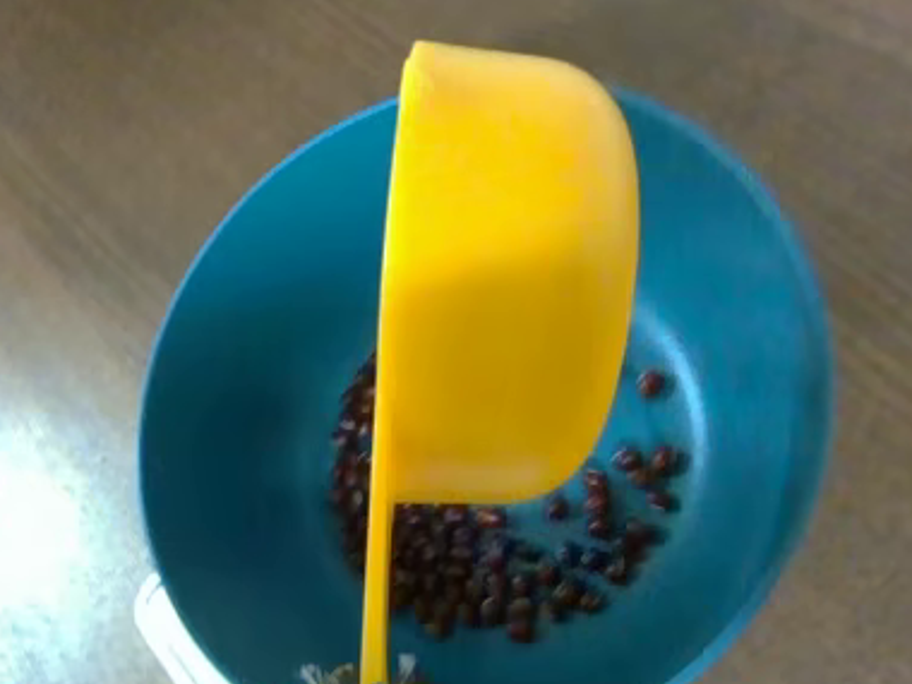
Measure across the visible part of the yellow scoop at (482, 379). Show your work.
Physical span ≈ 3.1 cm
Edges: (379, 371), (613, 390)
Span in pixels = √((613 − 379)² + (390 − 371)²) = 235 px
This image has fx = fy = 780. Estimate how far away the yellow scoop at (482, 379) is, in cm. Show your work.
Distance = focal length × physical span ÷ span in pixels = 780 × 3.1 ÷ 235 = 10.3 cm
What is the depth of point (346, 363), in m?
0.265
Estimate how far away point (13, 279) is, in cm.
40.8
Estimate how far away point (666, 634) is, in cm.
18.7
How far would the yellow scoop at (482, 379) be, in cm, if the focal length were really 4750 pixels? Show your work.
Distance = focal length × physical span ÷ span in pixels = 4750 × 3.1 ÷ 235 = 62.7 cm
